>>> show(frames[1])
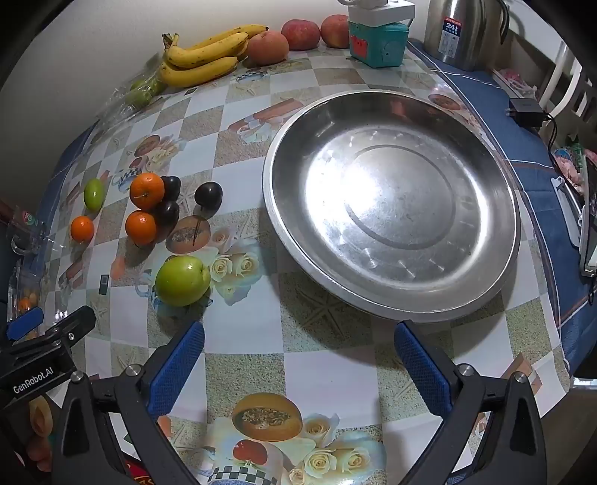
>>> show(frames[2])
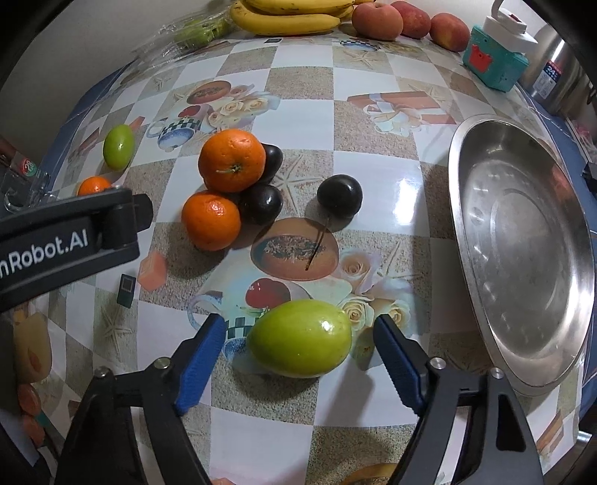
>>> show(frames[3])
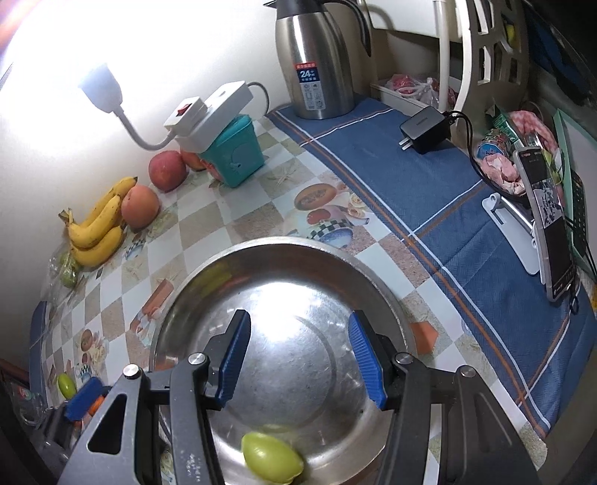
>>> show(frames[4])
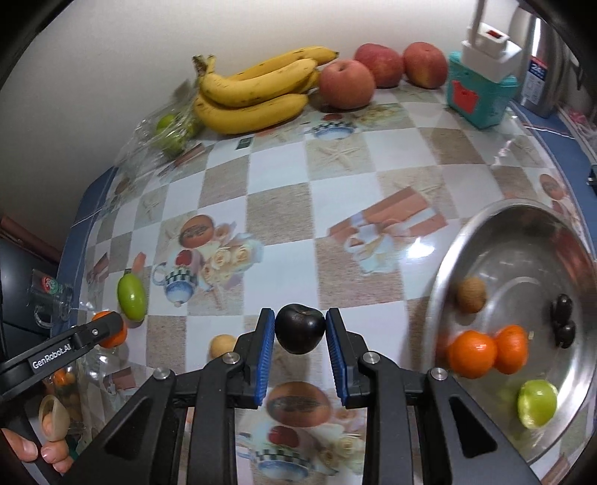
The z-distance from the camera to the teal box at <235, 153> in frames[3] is 0.270 meters.
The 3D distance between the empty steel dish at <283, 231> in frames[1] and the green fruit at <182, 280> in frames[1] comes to 0.082 meters.
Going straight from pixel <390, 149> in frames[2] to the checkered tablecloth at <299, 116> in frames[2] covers 0.078 meters.
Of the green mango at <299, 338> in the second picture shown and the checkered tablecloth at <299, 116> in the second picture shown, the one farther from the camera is the checkered tablecloth.
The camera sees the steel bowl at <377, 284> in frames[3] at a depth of 0.164 meters.
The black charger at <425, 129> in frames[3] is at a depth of 0.235 meters.
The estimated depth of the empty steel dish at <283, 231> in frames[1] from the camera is 0.151 meters.
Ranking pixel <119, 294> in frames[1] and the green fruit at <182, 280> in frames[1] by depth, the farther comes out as pixel <119, 294> in frames[1].
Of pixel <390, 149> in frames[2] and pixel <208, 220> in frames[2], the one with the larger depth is pixel <390, 149> in frames[2].
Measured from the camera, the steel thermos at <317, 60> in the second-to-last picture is 0.269 meters away.
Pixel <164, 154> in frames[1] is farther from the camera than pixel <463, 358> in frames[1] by 0.111 meters.
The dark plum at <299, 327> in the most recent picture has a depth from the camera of 0.114 meters.
